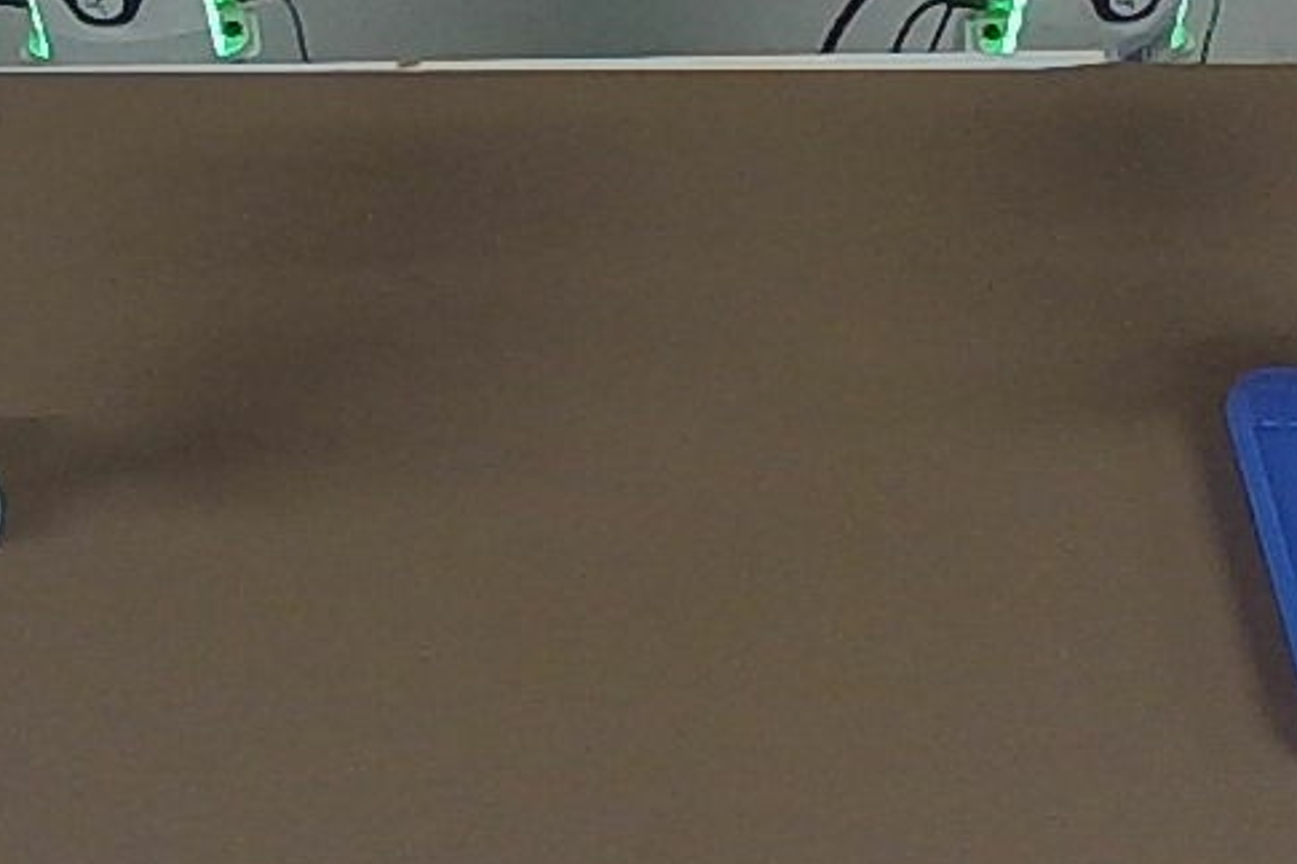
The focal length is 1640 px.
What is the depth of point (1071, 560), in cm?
100.9
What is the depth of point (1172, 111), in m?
1.223
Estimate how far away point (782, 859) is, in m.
0.897
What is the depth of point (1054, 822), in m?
0.911
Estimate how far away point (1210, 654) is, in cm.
96.9
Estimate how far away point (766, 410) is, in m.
1.069
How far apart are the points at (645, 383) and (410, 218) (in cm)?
21.9
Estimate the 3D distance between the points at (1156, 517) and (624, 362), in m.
0.353
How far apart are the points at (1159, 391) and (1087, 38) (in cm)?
40.5
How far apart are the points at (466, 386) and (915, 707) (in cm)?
35.2
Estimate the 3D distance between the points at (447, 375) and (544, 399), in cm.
6.6
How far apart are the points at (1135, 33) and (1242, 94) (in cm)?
14.4
